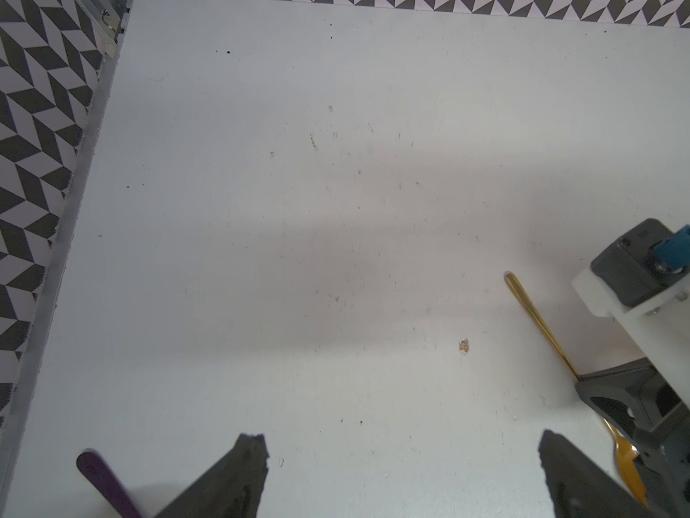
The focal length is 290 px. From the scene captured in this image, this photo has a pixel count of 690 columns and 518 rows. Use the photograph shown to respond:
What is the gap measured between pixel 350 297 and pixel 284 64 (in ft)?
0.889

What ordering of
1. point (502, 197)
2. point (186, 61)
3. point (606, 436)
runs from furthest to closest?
point (186, 61)
point (502, 197)
point (606, 436)

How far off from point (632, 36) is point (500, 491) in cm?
55.1

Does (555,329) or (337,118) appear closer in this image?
(555,329)

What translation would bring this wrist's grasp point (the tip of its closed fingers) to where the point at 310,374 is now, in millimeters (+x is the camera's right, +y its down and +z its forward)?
(-41, 34, 148)

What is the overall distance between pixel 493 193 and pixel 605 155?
0.484ft

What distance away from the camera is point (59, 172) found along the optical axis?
12.36 inches

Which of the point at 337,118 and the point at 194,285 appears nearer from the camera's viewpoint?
the point at 194,285

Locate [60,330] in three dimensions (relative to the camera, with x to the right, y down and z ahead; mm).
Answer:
(-225, 55, 267)

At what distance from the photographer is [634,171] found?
0.946ft

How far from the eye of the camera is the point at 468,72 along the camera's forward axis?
347mm

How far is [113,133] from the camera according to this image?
0.337 meters

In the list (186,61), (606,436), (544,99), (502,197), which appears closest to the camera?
(606,436)

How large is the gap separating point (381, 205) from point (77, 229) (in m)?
0.275

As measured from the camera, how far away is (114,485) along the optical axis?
0.222 metres

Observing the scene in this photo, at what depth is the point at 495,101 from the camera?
12.98 inches

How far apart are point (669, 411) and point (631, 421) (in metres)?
0.049

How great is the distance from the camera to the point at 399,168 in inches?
11.90

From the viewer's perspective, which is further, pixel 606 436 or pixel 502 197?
pixel 502 197

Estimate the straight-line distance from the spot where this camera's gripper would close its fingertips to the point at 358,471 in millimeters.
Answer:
154

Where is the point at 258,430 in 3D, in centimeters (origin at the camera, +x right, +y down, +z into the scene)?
(-6.6, 12.4, 22.8)

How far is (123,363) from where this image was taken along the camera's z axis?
0.254m

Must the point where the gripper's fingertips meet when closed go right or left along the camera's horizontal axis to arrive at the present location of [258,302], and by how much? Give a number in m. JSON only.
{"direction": "left", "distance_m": 0.086}

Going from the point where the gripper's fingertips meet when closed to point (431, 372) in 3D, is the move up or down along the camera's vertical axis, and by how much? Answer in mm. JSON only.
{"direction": "down", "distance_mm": 34}

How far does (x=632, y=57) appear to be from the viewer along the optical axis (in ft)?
1.136

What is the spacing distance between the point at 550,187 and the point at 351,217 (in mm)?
214

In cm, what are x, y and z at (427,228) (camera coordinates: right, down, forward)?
(8.2, -2.7, 27.7)
